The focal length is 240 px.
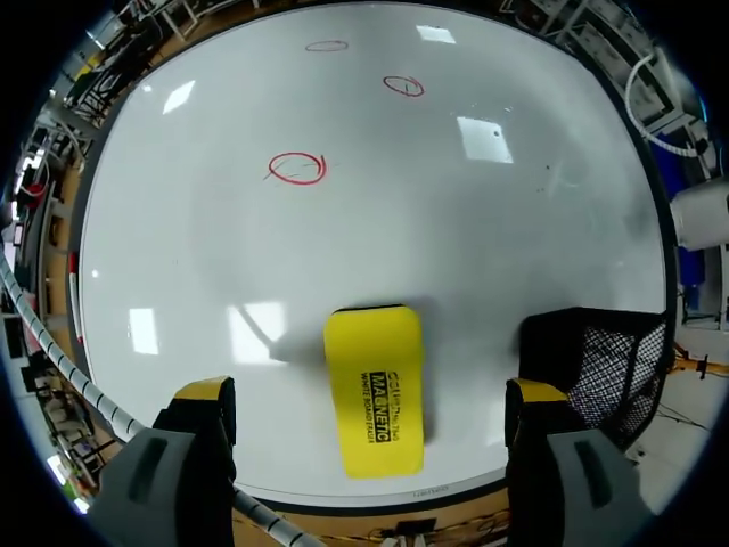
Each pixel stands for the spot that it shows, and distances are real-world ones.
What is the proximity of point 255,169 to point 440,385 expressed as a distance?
0.198 metres

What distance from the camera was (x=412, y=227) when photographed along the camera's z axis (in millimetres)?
147

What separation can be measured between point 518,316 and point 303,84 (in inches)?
10.00

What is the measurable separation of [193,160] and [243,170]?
0.064 m

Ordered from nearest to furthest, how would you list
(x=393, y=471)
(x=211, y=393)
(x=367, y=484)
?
1. (x=211, y=393)
2. (x=393, y=471)
3. (x=367, y=484)

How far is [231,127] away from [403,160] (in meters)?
0.149

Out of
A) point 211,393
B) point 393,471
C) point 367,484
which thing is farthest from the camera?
point 367,484

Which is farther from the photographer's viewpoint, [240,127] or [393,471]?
[240,127]

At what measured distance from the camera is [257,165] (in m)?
0.148

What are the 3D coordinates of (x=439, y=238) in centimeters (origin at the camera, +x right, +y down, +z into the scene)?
(4.3, -2.6, 14.7)

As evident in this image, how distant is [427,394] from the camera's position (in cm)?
14.2

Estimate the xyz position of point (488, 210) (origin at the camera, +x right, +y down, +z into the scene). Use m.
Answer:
(0.082, -0.048, 0.149)

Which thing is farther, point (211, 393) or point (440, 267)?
point (440, 267)

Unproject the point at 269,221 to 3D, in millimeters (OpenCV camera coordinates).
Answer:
(-67, -38, 146)

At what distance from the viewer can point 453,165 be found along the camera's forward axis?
0.492 feet

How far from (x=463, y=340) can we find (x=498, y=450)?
0.113 m

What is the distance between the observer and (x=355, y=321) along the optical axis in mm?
118

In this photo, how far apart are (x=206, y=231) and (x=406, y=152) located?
155 millimetres

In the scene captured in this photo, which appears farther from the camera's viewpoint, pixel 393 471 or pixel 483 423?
pixel 483 423

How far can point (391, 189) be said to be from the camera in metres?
0.148

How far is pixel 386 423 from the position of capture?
114 mm

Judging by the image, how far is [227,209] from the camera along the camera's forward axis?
0.478 feet

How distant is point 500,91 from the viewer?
0.156 m
